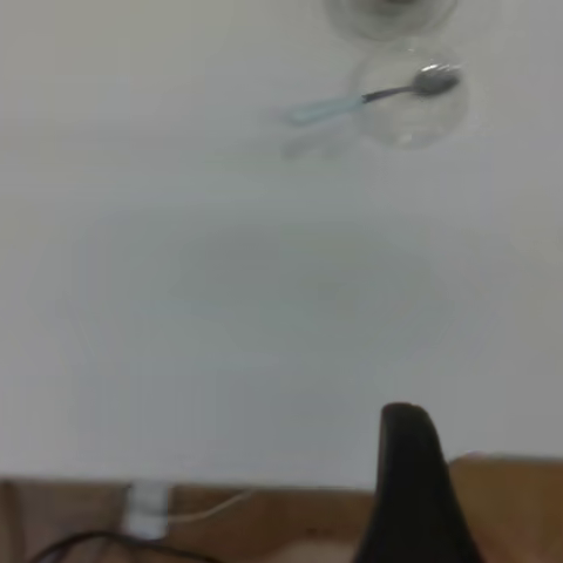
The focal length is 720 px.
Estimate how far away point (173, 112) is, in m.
0.545
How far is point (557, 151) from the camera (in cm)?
53.5
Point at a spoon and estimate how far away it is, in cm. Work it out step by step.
Pixel: (433, 81)
Endpoints: (296, 125), (458, 72)
Size in pixels = √((458 - 296)² + (125 - 72)²) = 170 px
Physical size ≈ 13.4 cm
Depth = focal length · physical size / size in pixels = 720 · 13.4 / 170 = 56.8 cm
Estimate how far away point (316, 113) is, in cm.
54.5
